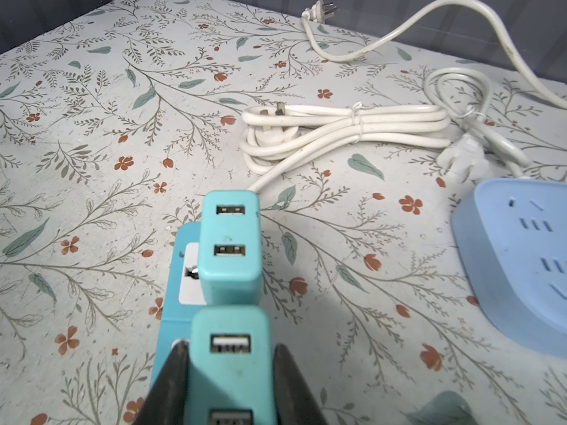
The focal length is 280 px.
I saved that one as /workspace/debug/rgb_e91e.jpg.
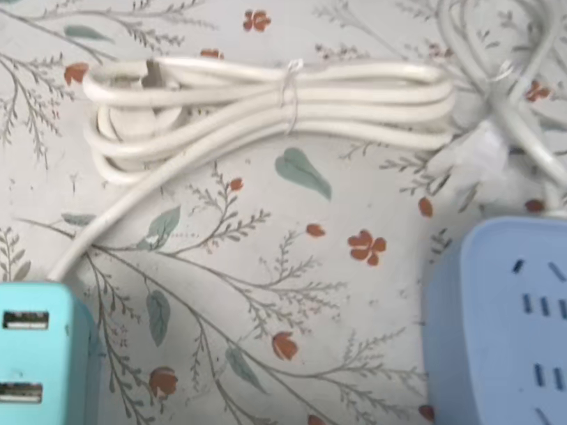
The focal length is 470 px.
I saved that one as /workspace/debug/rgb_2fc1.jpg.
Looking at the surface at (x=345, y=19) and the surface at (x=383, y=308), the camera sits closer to the surface at (x=383, y=308).
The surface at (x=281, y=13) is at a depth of 303 mm.
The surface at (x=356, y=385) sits 206 mm from the camera.
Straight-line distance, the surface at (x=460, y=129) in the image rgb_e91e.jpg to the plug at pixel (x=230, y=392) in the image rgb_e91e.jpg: 303 mm.
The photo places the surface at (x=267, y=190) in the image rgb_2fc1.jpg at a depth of 242 mm.
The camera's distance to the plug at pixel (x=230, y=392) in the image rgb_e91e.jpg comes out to 76 mm.
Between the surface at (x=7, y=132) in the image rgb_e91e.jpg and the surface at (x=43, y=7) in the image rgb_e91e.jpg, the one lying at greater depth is the surface at (x=43, y=7) in the image rgb_e91e.jpg.
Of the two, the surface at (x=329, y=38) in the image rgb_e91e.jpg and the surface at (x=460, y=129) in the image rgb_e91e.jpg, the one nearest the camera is the surface at (x=460, y=129) in the image rgb_e91e.jpg.
